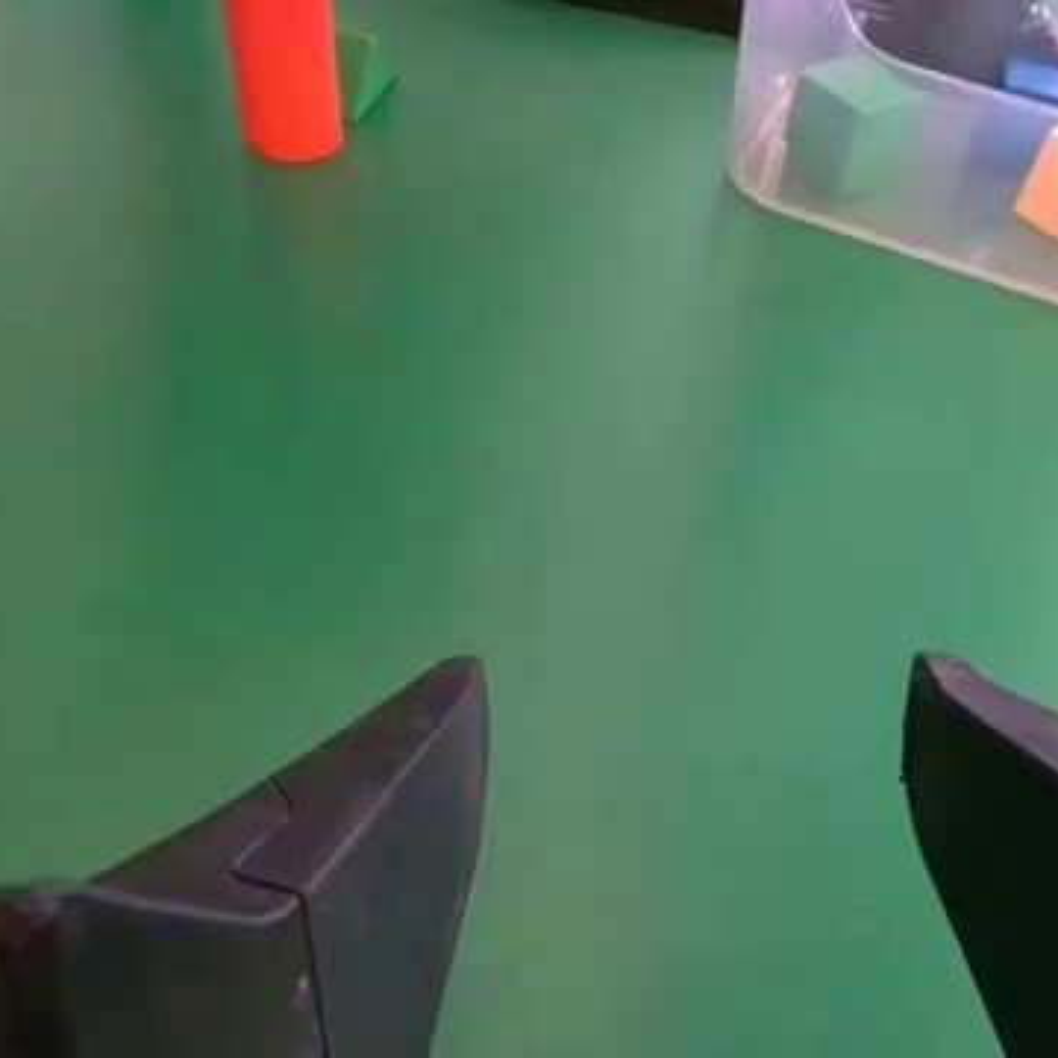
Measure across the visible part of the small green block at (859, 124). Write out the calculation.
True size ≈ 3.6 cm
Endpoints: (789, 119), (909, 129)
Apparent size = √((909 - 789)² + (129 - 119)²) = 120 px
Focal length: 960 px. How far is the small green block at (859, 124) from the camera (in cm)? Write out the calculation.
Distance = focal length × true size / apparent size = 960 × 3.6 / 120 = 28.8 cm
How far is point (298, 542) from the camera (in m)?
0.20
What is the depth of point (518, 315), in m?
0.26
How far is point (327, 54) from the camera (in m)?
0.28
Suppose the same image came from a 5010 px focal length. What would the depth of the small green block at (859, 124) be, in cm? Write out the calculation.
Distance = focal length × true size / apparent size = 5010 × 3.6 / 120 = 150.3 cm
